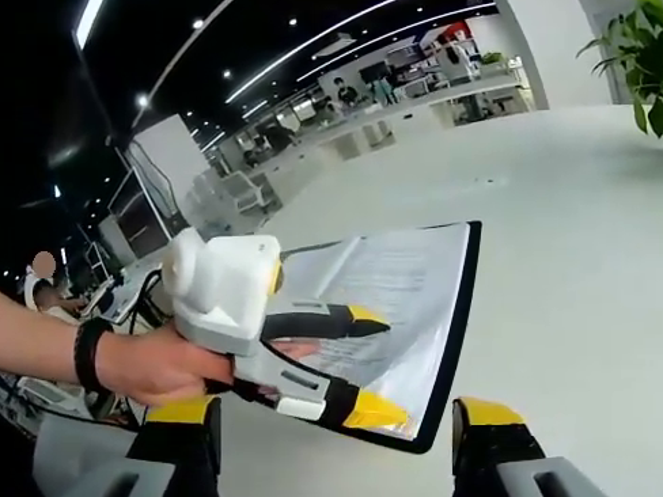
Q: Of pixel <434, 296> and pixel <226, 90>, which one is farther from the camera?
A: Pixel <226, 90> lies farther out.
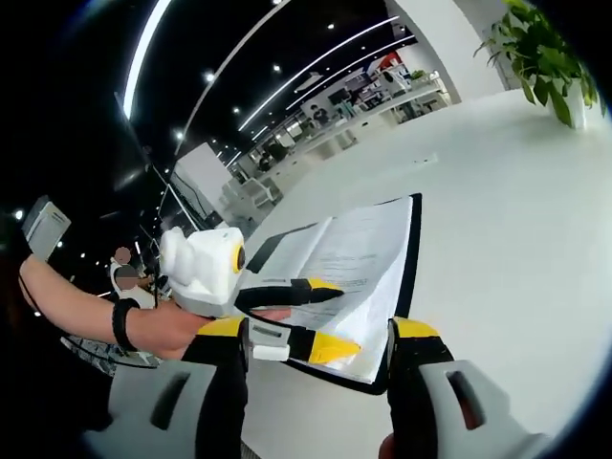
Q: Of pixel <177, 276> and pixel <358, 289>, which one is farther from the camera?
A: Pixel <358, 289> lies farther out.
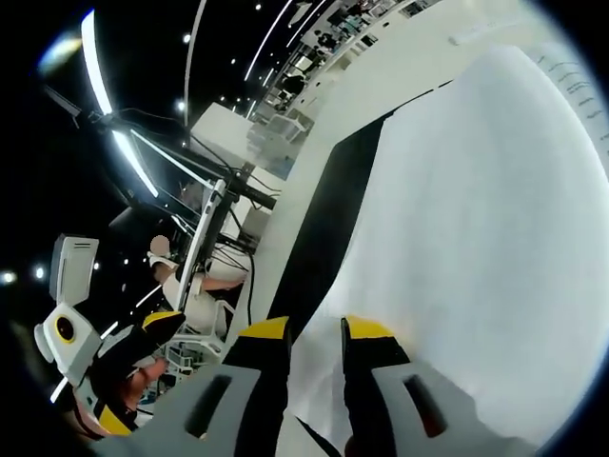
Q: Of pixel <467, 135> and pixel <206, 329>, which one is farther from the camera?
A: Pixel <206, 329> lies farther out.
